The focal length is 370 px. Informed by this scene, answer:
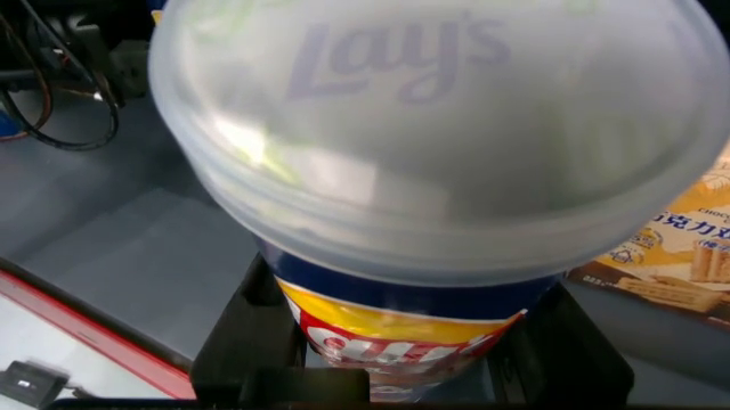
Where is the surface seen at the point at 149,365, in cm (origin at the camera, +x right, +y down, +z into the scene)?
(-16.4, 12.4, 28.6)

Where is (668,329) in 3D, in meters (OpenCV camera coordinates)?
(0.186, 0.076, 0.224)

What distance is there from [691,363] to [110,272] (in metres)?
0.446

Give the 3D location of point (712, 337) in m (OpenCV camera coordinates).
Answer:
(0.208, 0.079, 0.219)

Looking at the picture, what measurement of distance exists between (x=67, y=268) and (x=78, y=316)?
0.218 ft

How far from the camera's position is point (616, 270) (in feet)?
0.717

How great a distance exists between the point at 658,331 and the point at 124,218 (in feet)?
1.518

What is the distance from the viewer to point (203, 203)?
1.266ft

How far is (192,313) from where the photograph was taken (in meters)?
0.310

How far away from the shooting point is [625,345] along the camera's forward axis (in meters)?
0.223

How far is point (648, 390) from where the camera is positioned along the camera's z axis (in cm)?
21.0

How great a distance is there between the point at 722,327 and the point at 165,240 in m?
0.432

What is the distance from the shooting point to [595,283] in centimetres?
23.9

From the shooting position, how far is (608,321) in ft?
0.759

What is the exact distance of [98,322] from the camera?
0.307m

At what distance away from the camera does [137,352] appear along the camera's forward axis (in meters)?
0.288
